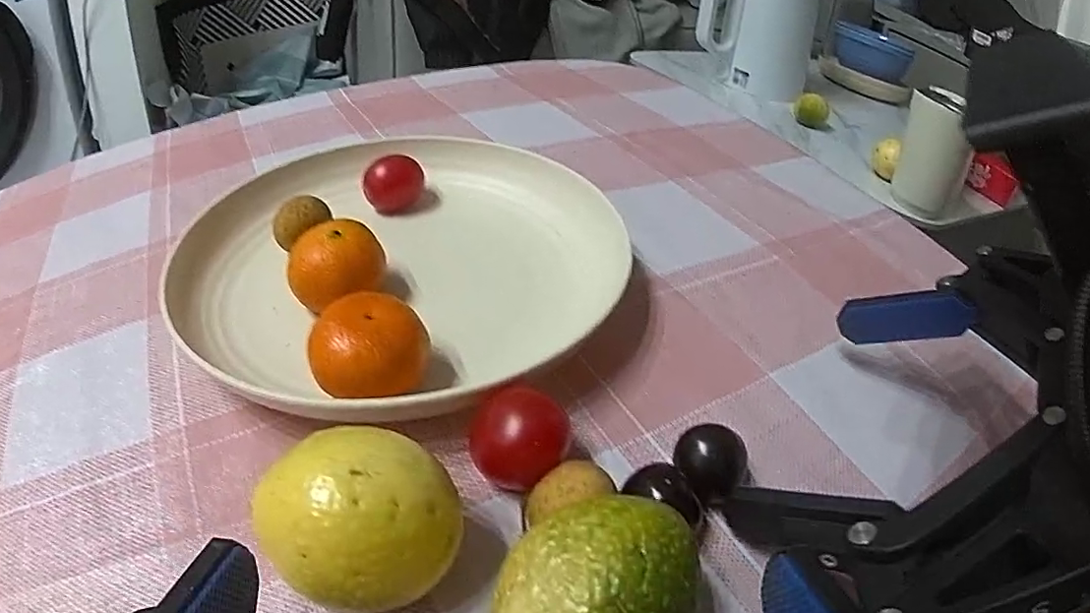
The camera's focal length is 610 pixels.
Is it false that the green fruit seen at (596, 597) is closer to the camera than the red tomato seen at (394, 184)?
Answer: no
Drawing a vertical divider line midway between the green fruit seen at (596, 597) and the cup, which side of it is the cup on, left or right?
Answer: right
If this photo were turned upside down, would the green fruit seen at (596, 597) show up to the left or right of the white kettle?
Answer: right
In a pixel editor, which arrow, left or right, would you hold to drag a marker placed on the cup over to the red tomato seen at (394, 184)?
Answer: left
When handing tools across in bottom-to-top image order, which of the white kettle or the red tomato seen at (394, 184) passes over first?
Answer: the red tomato
To shrink the gap between the red tomato seen at (394, 184) and the white kettle, which way in the picture should the red tomato seen at (394, 184) be slid, left or right?
Answer: right
